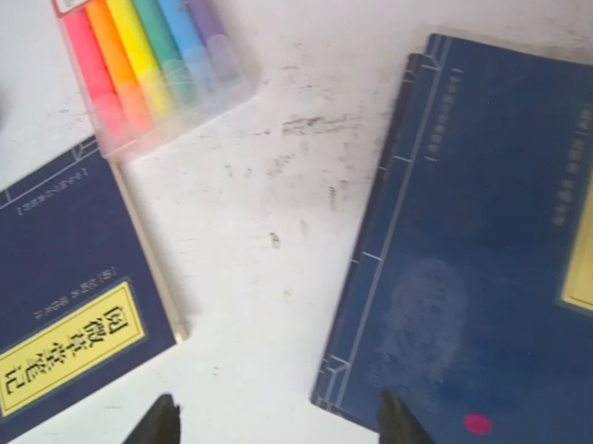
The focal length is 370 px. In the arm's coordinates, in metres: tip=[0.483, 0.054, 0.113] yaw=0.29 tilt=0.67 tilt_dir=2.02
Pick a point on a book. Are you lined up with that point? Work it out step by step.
Book: pixel (530, 276)
Going straight down, the gripper lands at: (295, 348)
Offset right in the image ≈ 0.111 m
Offset up in the image ≈ 0.035 m
Image right, in the arm's axes = (cos(yaw), sin(yaw)) = (cos(0.29), sin(0.29)) = (0.958, 0.286)
Image up, in the arm's axes = (-sin(yaw), cos(yaw)) = (-0.286, 0.958)
Move = offset right × image right + offset up × image up = 0.111 × (0.958, 0.286) + 0.035 × (-0.286, 0.958) = (0.096, 0.065) m
Goal = tip + move = (0.483, 0.054) + (0.096, 0.065) = (0.579, 0.119) m
Distance to move = √(0.096² + 0.065²) = 0.116 m
Lined up (within 0.02 m)? 0.116 ≥ 0.02, so no
